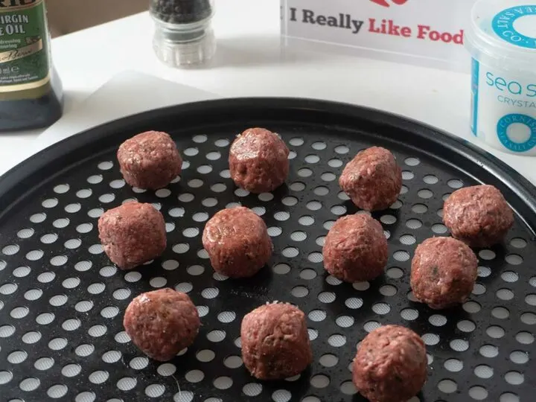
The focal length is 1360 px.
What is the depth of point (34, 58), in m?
0.814
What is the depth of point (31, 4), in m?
0.797
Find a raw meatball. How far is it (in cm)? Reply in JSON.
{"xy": [275, 342], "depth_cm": 66.3}
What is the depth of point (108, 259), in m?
0.741
